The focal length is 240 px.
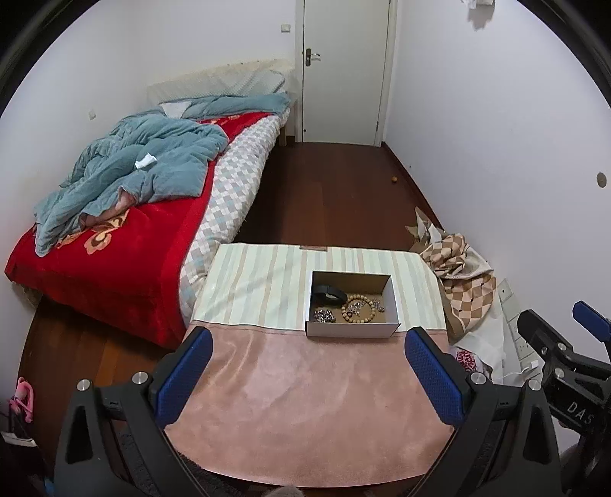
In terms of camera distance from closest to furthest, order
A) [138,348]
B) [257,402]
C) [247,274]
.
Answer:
[257,402]
[247,274]
[138,348]

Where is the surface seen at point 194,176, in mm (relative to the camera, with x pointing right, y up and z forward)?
(-387, 285, 703)

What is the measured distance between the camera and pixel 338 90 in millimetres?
1799

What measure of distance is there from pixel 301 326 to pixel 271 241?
0.844 m

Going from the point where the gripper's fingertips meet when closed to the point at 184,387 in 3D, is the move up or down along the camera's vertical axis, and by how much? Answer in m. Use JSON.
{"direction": "down", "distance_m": 0.017}

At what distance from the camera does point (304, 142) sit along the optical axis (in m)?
2.254

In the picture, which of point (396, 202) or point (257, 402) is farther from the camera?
point (396, 202)

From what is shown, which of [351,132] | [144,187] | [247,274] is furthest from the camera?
[351,132]

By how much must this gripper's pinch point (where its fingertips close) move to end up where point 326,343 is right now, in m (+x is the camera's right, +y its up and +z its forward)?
(0.039, -0.131, 0.316)

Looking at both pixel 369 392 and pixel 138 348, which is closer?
pixel 369 392

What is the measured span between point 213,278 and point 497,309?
3.447 feet

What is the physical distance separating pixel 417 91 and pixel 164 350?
7.357 ft

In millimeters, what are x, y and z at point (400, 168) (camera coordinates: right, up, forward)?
(819, 808, 1840)

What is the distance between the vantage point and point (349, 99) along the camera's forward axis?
6.125 feet

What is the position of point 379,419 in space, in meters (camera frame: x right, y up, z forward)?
(0.132, -0.289, 0.340)

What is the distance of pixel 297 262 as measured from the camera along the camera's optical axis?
0.583 meters

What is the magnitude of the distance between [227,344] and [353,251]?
38.7cm

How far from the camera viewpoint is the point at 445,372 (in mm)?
72

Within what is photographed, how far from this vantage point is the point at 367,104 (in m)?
1.890

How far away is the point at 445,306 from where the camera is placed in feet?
2.457

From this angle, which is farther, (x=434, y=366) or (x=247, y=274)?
(x=247, y=274)

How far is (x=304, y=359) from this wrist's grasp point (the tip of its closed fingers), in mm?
332

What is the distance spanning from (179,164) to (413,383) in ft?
3.111

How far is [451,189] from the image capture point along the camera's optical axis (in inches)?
44.84

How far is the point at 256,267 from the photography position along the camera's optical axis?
0.570 metres

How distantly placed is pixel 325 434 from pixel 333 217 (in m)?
1.234

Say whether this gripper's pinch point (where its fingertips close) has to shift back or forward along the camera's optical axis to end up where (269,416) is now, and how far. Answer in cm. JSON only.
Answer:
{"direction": "forward", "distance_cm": 21.4}
